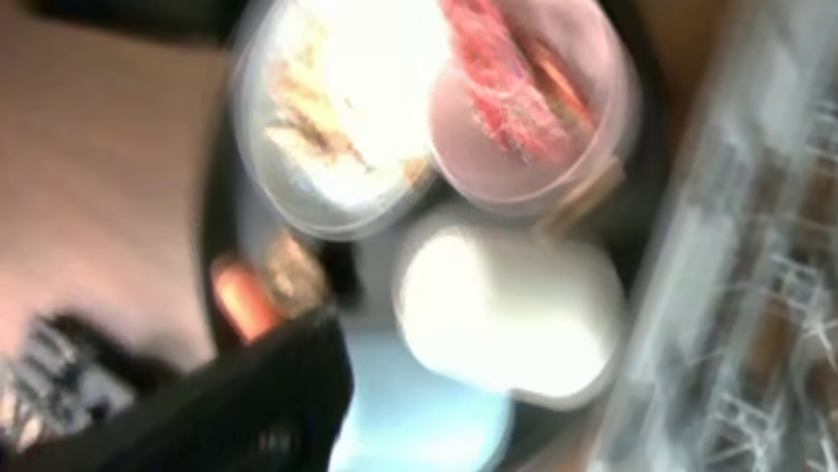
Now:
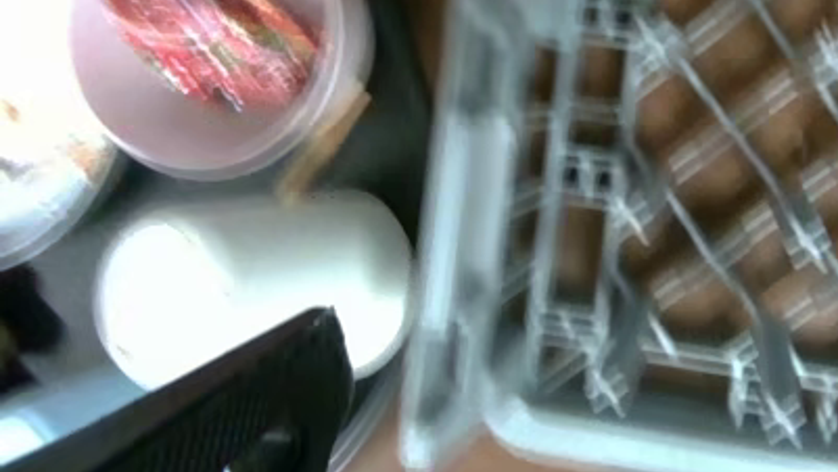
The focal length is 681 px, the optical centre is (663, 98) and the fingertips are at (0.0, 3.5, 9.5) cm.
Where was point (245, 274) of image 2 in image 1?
[501, 292]
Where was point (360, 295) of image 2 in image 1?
[578, 337]
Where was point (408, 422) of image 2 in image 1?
[596, 460]
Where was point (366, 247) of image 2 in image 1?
[591, 298]
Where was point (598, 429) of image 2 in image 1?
out of view
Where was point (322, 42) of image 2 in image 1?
[598, 123]
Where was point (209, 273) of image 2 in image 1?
[477, 283]
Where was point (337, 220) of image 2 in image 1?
[575, 270]
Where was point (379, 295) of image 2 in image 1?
[592, 342]
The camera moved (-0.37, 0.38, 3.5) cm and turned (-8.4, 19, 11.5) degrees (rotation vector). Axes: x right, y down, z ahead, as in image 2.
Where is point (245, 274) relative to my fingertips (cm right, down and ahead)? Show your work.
In image 1: (501, 292)
Lens distortion: small, but the parallax is too slight for a reliable depth
Depth ≈ 22.6 cm
Right of the camera = (x - centre x) · depth / focal length = (245 - 663) · 22.6 / 681 = -13.9 cm
Down from the camera = (y - centre y) · depth / focal length = (274 - 98) · 22.6 / 681 = 5.8 cm
Offset = (right, down, depth) - fingertips = (-13.9, 5.8, 22.6) - (0.0, 3.5, 9.5) = (-13.9, 2.3, 13.1) cm
Between the fingers? no
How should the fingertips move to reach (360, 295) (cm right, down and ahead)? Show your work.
In image 1: (578, 337)
Lens distortion: small, but the parallax is too slight for a reliable depth
Depth ≈ 26.5 cm
Right of the camera = (x - centre x) · depth / focal length = (360 - 663) · 26.5 / 681 = -11.8 cm
Down from the camera = (y - centre y) · depth / focal length = (295 - 98) · 26.5 / 681 = 7.7 cm
Offset = (right, down, depth) - fingertips = (-11.8, 7.7, 26.5) - (0.0, 3.5, 9.5) = (-11.8, 4.2, 17.0) cm
Between the fingers? no
